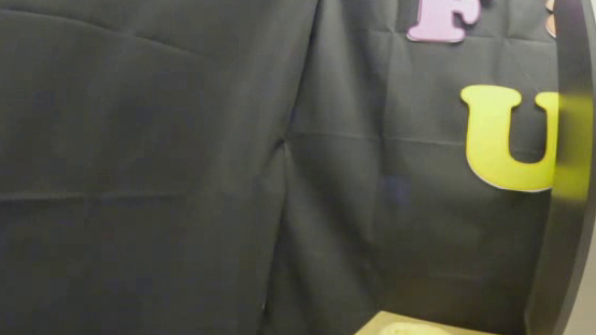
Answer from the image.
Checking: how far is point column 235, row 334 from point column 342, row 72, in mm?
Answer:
972 millimetres
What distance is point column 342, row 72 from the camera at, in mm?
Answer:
1057 millimetres
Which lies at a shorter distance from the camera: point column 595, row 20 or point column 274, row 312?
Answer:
point column 595, row 20
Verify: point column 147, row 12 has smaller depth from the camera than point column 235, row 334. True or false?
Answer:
true
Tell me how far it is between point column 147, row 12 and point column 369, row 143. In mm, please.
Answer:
734 millimetres
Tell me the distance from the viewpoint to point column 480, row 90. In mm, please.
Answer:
840 millimetres
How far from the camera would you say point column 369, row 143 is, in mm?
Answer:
974 millimetres
